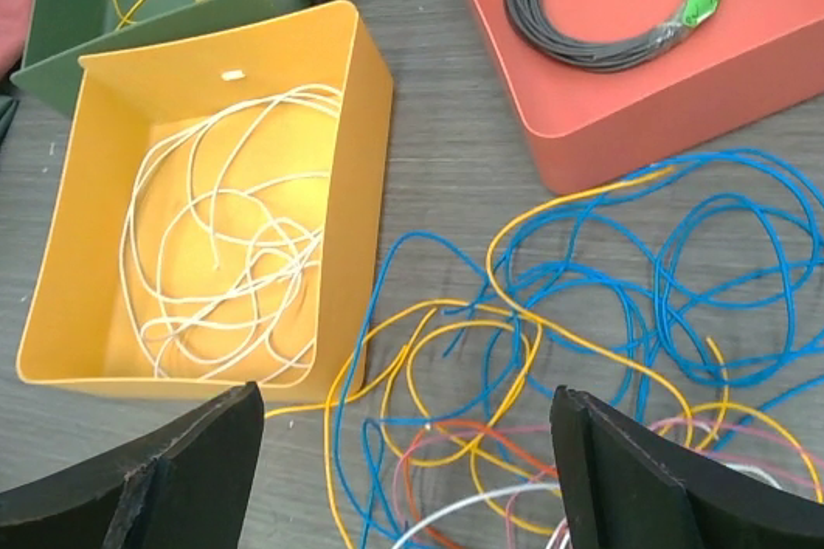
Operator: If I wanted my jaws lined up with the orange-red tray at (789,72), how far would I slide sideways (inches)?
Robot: 6.3 inches right
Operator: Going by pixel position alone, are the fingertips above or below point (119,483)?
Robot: above
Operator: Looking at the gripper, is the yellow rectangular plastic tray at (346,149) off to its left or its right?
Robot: left
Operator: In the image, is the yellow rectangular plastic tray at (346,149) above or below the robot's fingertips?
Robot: above
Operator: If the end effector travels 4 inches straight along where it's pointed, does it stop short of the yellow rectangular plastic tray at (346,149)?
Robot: yes
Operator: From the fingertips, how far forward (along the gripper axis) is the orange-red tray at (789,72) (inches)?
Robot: about 6.6 inches
